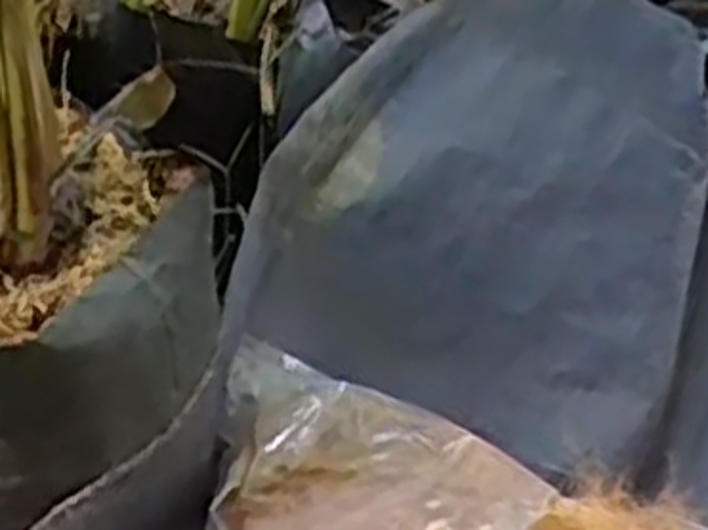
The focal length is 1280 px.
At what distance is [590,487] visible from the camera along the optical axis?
68.1 cm

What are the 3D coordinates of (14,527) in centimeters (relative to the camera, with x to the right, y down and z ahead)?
(-16.7, 13.0, 62.8)

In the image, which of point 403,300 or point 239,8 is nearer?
point 403,300

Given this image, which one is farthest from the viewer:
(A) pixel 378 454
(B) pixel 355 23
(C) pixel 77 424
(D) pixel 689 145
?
(B) pixel 355 23

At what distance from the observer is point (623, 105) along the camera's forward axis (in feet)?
2.525

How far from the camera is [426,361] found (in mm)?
776

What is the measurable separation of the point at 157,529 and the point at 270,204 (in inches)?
8.35

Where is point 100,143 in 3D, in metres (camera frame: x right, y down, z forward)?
(-0.137, -0.066, 0.686)

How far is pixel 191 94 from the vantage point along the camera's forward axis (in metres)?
0.945

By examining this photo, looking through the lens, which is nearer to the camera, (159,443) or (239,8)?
(159,443)

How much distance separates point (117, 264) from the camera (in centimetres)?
60.9

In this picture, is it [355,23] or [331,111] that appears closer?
[331,111]

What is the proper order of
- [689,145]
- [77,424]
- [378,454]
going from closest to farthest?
[77,424] → [378,454] → [689,145]

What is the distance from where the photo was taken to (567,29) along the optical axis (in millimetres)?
779

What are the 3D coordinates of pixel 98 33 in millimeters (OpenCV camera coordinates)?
(-195, -177, 964)

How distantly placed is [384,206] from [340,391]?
0.439ft

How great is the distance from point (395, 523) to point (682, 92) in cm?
32.0

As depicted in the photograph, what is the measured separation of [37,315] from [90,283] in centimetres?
3.1

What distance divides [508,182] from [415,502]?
0.222 metres

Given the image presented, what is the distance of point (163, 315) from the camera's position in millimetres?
610

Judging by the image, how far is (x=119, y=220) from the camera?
63.2cm

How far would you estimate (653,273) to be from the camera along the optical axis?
75.7cm

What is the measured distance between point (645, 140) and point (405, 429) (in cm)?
22.7
